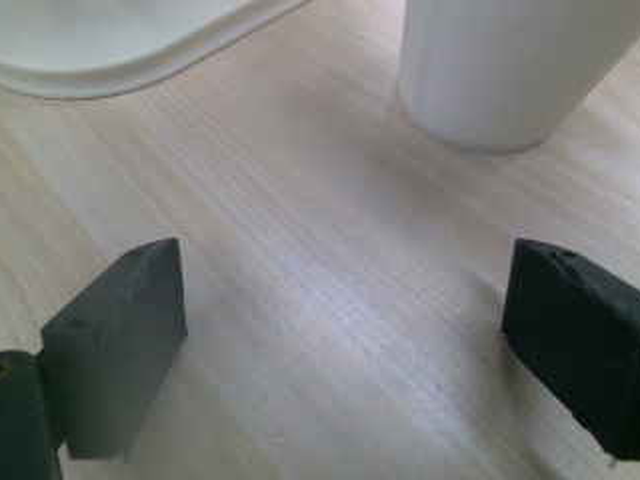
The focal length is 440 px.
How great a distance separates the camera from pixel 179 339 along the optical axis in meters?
0.104

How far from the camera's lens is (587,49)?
0.349ft

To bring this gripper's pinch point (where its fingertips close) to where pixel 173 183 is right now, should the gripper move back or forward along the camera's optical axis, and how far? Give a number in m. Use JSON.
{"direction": "forward", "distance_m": 0.024}

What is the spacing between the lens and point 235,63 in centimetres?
16.1

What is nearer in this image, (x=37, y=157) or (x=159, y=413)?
(x=159, y=413)

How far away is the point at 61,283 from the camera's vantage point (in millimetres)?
120

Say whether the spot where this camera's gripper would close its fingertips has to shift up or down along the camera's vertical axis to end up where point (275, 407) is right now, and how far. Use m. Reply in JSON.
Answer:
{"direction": "down", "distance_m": 0.033}

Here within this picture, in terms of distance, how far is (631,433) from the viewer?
0.215ft

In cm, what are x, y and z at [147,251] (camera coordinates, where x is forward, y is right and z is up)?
(8.3, -3.3, -0.2)

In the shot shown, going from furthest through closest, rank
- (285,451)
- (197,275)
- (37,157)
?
(37,157)
(197,275)
(285,451)

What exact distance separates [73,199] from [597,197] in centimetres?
16.3

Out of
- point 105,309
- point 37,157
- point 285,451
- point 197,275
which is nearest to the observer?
point 105,309

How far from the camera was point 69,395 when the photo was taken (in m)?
0.060

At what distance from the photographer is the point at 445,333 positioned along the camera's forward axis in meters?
0.113

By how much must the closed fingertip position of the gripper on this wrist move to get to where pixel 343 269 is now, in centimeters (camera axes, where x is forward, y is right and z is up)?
(0.9, 0.1, -0.2)

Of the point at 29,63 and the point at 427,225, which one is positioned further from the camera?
the point at 29,63

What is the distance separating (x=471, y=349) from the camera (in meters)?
0.111

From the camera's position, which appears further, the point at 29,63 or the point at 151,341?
the point at 29,63

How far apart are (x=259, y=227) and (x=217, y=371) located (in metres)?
0.042

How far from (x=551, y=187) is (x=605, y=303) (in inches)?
3.09

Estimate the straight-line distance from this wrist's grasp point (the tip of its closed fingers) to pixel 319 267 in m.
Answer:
0.011

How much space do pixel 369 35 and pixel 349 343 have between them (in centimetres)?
12.2

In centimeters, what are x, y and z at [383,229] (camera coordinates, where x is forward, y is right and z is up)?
(12.8, 1.8, 0.3)

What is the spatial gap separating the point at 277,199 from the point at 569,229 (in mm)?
87

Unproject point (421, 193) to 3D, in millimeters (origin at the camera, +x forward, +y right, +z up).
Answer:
(135, 31, 14)

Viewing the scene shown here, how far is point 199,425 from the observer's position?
0.101 meters

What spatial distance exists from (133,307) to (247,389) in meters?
0.045
